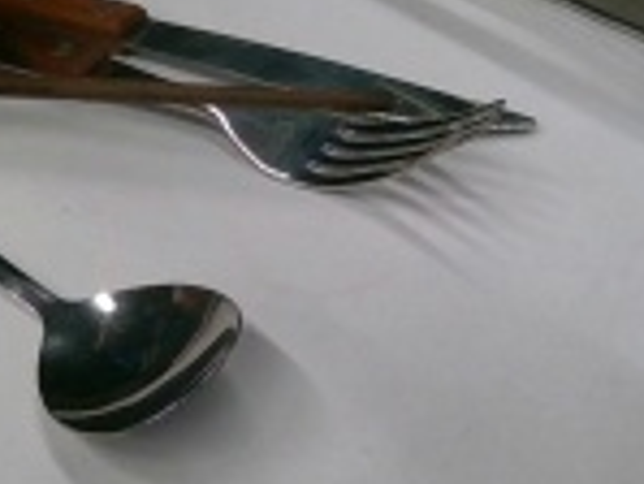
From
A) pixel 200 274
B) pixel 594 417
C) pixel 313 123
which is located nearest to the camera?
pixel 594 417

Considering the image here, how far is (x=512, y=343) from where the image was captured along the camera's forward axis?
0.581 ft

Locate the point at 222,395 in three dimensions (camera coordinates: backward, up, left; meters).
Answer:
(-0.173, -0.029, 0.019)

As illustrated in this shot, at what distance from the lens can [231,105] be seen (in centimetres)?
22.7

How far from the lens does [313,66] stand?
0.767 feet

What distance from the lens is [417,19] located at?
0.822 feet

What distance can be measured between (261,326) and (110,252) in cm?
4.1

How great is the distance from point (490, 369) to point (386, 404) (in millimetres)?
20

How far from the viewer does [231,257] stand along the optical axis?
7.76 inches

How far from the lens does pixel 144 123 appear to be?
23.0cm

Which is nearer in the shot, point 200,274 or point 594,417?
point 594,417

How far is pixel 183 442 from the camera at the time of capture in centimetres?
16.7

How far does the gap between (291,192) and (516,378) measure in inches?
2.62

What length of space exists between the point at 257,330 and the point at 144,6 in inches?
4.95

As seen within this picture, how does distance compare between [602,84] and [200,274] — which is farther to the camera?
[602,84]

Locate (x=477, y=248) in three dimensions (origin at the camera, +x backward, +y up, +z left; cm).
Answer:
(-19.4, -0.1, -3.1)

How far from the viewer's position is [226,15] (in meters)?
0.261

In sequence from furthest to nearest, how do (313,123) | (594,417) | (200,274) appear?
1. (313,123)
2. (200,274)
3. (594,417)

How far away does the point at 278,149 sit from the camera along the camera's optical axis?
0.708 feet

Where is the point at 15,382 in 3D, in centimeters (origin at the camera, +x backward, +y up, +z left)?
(-17.8, -2.7, 6.0)

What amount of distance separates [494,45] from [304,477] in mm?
129

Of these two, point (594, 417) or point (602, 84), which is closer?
point (594, 417)
